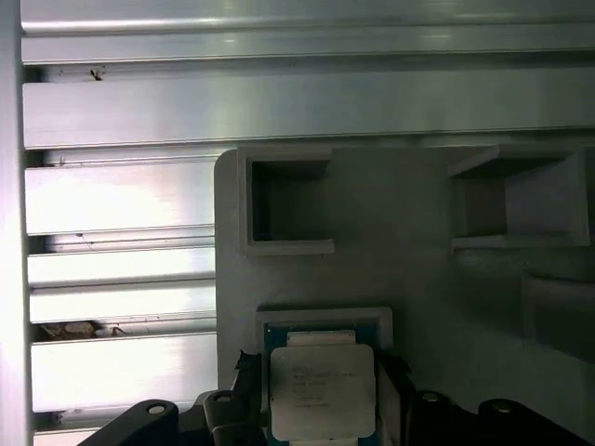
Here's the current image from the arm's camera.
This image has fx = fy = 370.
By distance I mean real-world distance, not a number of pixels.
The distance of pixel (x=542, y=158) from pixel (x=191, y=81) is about 15.2 cm.
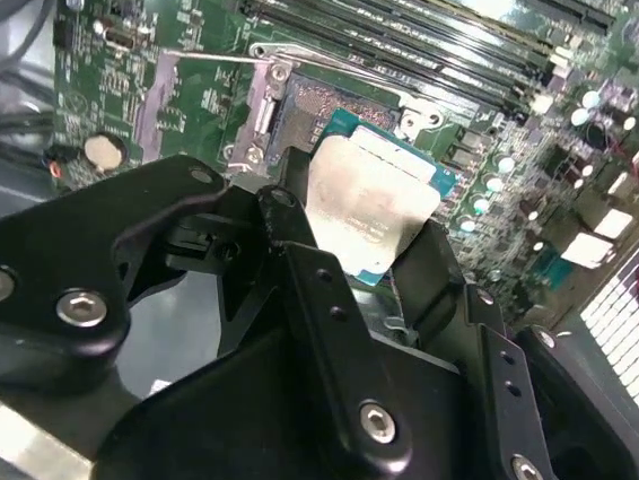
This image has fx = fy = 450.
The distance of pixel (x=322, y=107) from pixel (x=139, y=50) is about 9.5 cm.
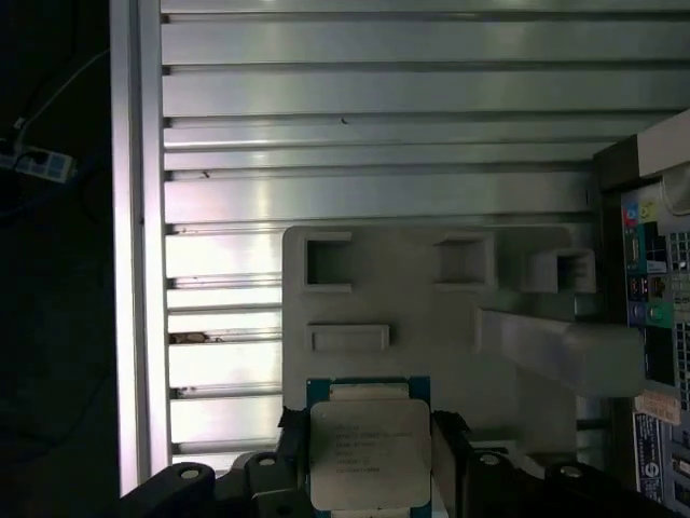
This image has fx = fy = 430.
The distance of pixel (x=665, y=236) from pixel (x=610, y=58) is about 15.6 cm.
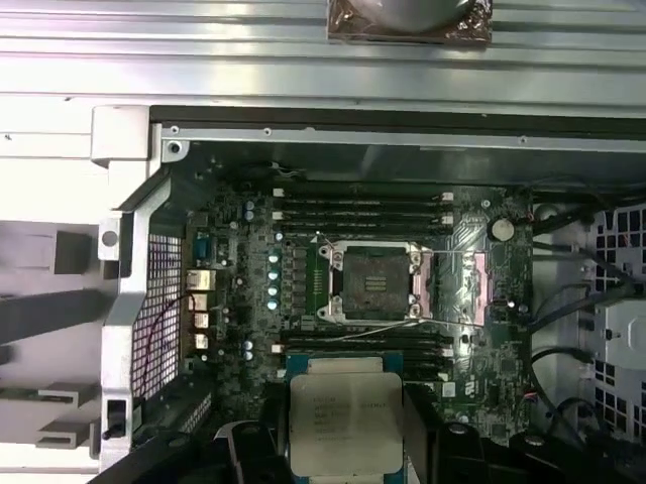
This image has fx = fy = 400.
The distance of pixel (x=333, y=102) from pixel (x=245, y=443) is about 34.6 cm.
